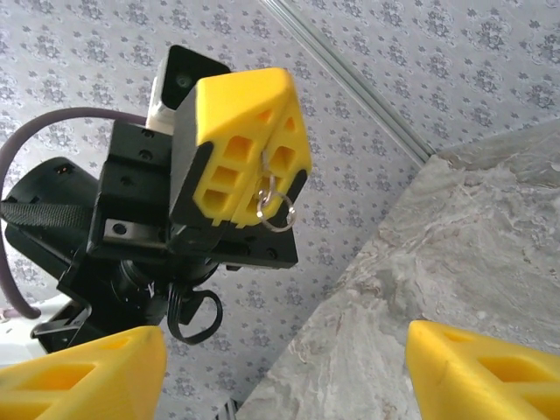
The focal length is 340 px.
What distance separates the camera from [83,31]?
68.2 cm

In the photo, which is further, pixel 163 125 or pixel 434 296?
pixel 434 296

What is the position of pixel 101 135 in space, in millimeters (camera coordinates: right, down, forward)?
(-358, -150, 678)

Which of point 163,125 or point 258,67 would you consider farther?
point 258,67

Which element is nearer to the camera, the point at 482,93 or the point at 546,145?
the point at 546,145

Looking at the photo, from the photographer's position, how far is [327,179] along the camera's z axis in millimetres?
801

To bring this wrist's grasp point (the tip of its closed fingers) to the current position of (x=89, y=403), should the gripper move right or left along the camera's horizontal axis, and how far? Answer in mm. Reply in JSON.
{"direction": "left", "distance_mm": 35}

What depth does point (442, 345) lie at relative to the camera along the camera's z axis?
0.075 metres

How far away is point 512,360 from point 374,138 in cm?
81.2

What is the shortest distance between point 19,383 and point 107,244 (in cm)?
9.3

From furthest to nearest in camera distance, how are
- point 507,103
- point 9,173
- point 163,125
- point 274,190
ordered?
point 9,173 → point 507,103 → point 163,125 → point 274,190

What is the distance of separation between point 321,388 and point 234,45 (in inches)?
27.59

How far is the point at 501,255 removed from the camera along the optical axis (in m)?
0.425

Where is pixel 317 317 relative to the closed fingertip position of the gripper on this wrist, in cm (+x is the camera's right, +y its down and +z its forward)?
(7.1, 17.9, 59.2)

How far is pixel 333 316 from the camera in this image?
0.641 m

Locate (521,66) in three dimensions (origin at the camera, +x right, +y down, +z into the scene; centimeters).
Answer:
(37.1, -22.3, 52.3)

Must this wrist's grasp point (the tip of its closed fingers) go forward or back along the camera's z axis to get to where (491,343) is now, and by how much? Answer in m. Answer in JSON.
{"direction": "back", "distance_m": 0.018}

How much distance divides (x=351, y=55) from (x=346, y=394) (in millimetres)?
678

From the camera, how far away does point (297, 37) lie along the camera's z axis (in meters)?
0.787

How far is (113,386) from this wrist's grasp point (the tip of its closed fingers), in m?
0.043

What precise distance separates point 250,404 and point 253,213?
621 millimetres

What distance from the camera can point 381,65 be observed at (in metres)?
0.728

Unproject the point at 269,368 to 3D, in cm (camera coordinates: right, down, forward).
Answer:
(-2.7, 35.3, 75.7)

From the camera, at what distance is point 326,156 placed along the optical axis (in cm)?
80.2

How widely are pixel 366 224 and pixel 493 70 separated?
1.321 feet

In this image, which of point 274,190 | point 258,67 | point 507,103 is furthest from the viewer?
point 258,67

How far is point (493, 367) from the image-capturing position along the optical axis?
72 mm
